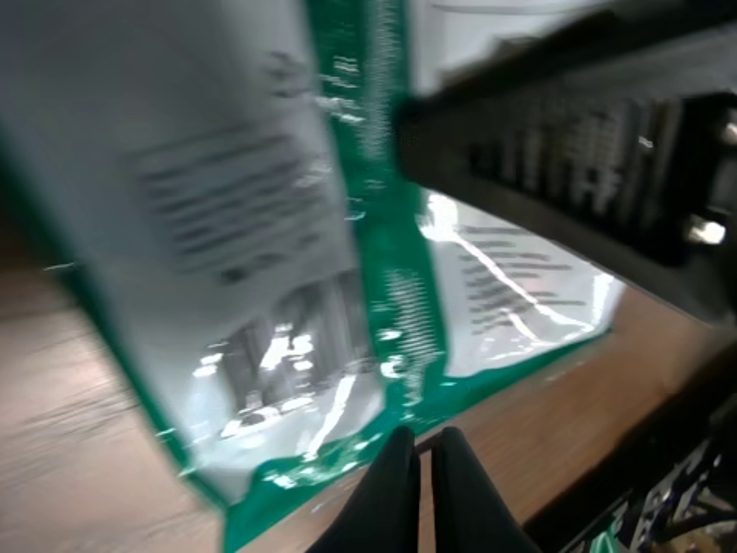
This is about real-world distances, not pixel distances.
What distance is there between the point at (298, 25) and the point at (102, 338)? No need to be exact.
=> 72 millimeters
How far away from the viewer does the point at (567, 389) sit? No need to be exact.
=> 223 millimeters
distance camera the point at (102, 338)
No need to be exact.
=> 104 millimeters
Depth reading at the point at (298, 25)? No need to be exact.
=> 97 millimeters
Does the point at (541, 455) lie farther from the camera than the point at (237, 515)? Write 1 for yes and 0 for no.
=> 1
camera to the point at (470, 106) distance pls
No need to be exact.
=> 96 millimeters
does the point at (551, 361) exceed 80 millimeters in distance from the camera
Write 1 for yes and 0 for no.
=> 1
